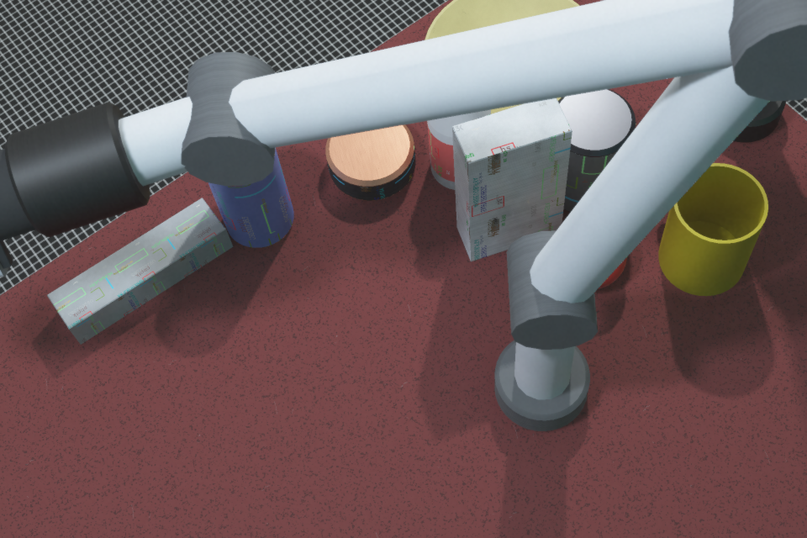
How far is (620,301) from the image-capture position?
1.078 meters

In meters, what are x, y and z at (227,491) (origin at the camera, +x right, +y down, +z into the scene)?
(-0.151, 0.191, 1.020)

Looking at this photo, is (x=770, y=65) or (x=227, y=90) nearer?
(x=770, y=65)

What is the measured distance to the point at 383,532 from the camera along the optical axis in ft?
3.266

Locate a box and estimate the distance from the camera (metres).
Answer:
(510, 175), 0.991 metres

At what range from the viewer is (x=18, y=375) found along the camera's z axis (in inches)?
42.63

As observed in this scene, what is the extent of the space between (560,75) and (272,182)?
453mm

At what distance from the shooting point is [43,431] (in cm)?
105.6

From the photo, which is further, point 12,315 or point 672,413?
point 12,315

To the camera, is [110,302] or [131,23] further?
[131,23]

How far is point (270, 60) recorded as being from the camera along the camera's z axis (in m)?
2.230

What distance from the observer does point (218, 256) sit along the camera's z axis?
44.32 inches

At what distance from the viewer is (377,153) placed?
3.693 ft

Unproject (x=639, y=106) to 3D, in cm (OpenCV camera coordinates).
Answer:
(23.3, -16.1, 117.3)

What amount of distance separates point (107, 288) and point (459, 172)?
0.338 m

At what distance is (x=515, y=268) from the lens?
862 millimetres

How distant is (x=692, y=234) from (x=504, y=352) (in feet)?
0.613

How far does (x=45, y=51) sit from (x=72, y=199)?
161.7cm

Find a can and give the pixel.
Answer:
(371,162)
